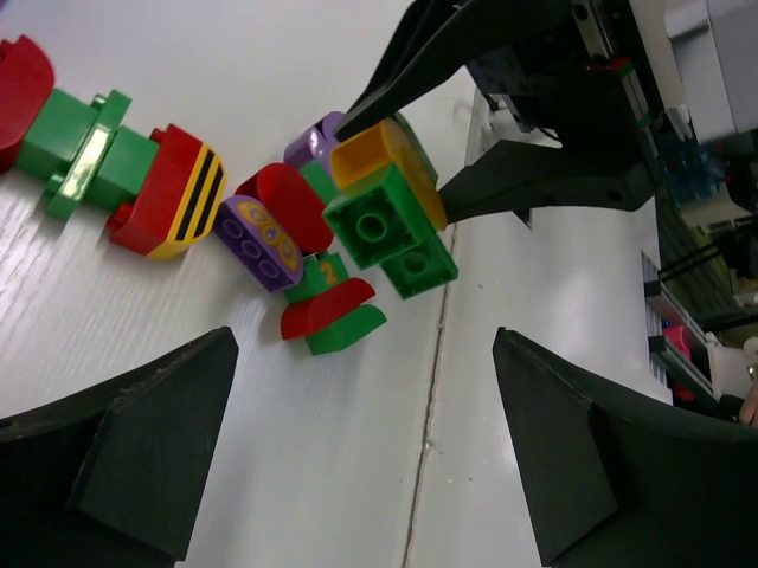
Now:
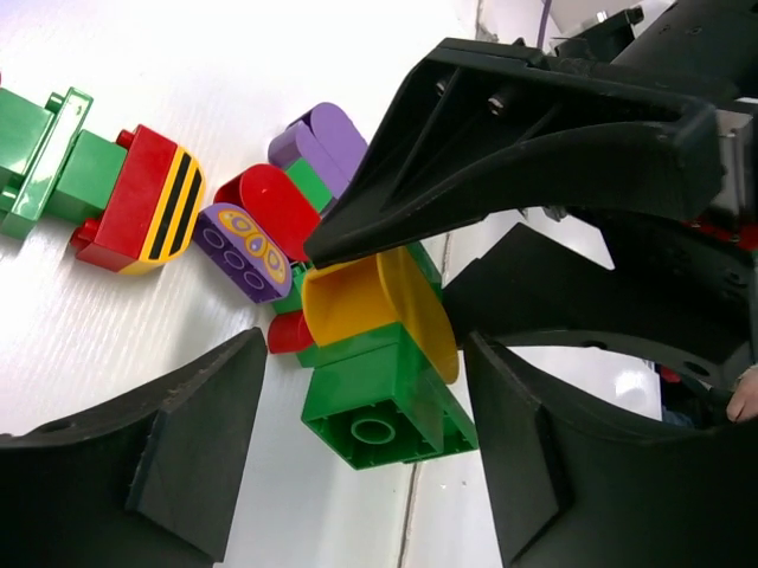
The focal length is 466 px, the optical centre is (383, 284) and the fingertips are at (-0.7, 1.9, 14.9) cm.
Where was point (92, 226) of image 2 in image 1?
[127, 209]
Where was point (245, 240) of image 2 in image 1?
[261, 230]
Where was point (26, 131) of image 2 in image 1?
[74, 125]
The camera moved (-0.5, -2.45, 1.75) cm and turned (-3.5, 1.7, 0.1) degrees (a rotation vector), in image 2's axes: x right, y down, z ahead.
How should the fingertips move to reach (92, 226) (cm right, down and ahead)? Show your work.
Same point in image 1: (127, 209)
Lens distortion: small
With the camera's turn undone = (127, 209) rotated by (3.5, -1.7, -0.1) degrees = (105, 178)
Parallax in y = 178 - 226 = -48 px
Pixels from centre = 178 - 284 = -106 px
Depth = (focal length · move down - pixels from centre · move ahead) / parallax = (466 · (-2.45) - (-106) · 1.75) / (-48) = (-1141.7 - (-185.5)) / (-48) = -956.2 / (-48) = 19.9 cm
Right of the camera ≈ -12.6 cm
Down from the camera ≈ -2.5 cm
Offset = (right, down, depth) - fingertips = (-12.6, -2.5, 19.9) - (-0.7, 1.9, 14.9) = (-11.9, -4.4, 5.0) cm
Is that point where the fingertips would close? no
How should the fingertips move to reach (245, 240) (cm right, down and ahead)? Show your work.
Same point in image 1: (261, 230)
Lens distortion: small
With the camera's turn undone = (261, 230) rotated by (3.5, -1.7, -0.1) degrees = (245, 201)
Parallax in y = 201 - 240 = -39 px
Pixels from centre = 201 - 284 = -83 px
Depth = (focal length · move down - pixels from centre · move ahead) / parallax = (466 · (-2.45) - (-83) · 1.75) / (-39) = (-1141.7 - (-145.25)) / (-39) = -996.45 / (-39) = 25.6 cm
Right of the camera = (x - centre x) · depth / focal length = (245 - 383) · 25.6 / 466 = -7.6 cm
Down from the camera = (y - centre y) · depth / focal length = (240 - 284) · 25.6 / 466 = -2.4 cm
Offset = (right, down, depth) - fingertips = (-7.6, -2.4, 25.6) - (-0.7, 1.9, 14.9) = (-6.9, -4.3, 10.7) cm
Is that point where the fingertips would close? no
